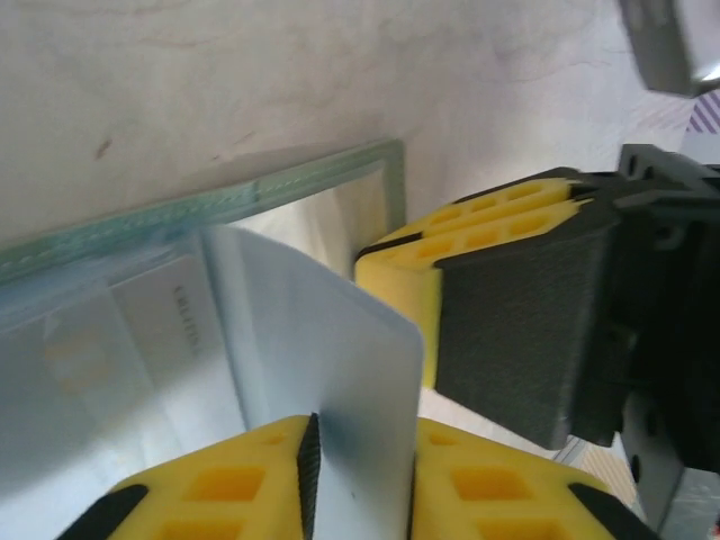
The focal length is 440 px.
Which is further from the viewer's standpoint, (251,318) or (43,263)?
(251,318)

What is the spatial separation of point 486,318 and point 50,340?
0.09 metres

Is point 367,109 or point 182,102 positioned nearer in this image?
point 182,102

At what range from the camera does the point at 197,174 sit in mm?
99

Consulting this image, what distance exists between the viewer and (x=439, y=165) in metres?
0.16

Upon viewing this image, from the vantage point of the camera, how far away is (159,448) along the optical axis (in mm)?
112

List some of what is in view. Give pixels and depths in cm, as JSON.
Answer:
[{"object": "card holder", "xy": [170, 219], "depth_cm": 9.8}, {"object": "bluish card", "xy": [326, 371], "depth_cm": 8.6}]

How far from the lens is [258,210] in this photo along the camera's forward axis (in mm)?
114

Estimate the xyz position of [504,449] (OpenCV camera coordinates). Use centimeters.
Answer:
(2.5, 2.9, 7.2)

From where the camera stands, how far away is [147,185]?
92 millimetres

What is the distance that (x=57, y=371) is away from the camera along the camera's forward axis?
9.0 cm

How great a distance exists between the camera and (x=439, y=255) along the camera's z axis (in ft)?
0.36

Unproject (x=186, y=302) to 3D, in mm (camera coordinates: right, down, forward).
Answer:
(-40, 7, 104)

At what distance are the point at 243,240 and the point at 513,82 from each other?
0.466ft

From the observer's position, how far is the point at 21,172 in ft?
0.25

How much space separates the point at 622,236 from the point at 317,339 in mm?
65

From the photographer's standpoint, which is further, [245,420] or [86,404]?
[245,420]

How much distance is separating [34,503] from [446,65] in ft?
0.54
